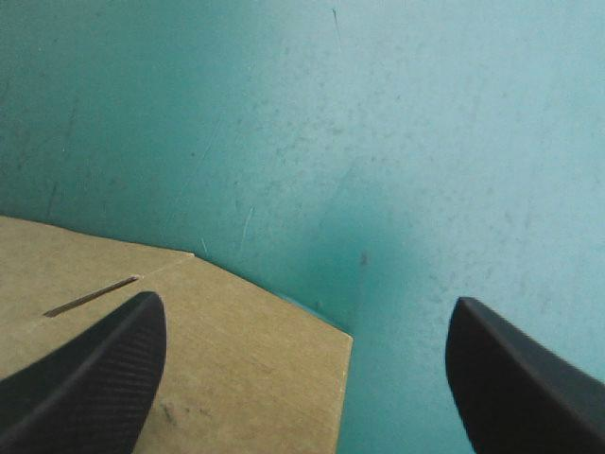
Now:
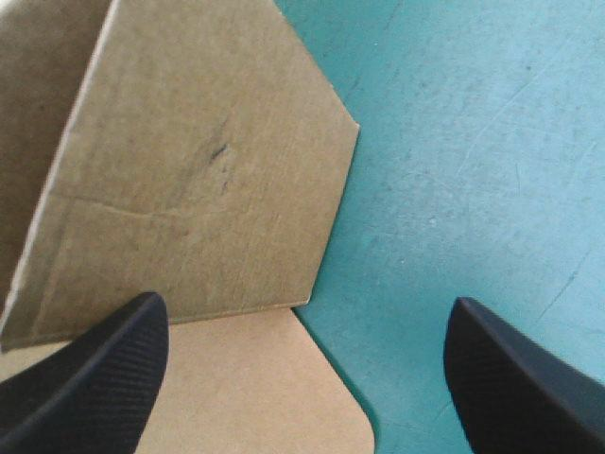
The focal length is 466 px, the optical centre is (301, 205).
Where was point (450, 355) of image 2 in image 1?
on the gripper
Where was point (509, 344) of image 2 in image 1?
on the gripper
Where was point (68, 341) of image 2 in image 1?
on the gripper
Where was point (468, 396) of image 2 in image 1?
on the gripper
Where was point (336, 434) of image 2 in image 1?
out of view
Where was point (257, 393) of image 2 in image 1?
out of view
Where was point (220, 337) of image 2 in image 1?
out of view
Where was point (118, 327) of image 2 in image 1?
on the gripper
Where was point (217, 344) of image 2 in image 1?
out of view
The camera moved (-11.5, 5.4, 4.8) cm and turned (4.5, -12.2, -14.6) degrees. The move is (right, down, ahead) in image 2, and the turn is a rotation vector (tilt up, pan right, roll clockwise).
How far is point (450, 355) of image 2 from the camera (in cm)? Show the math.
Match in image 1: it moves with the camera, so can't triangulate
Estimated depth ≈ 11.8 cm
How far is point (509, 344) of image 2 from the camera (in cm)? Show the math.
Match in image 1: it moves with the camera, so can't triangulate
Estimated depth ≈ 9.4 cm
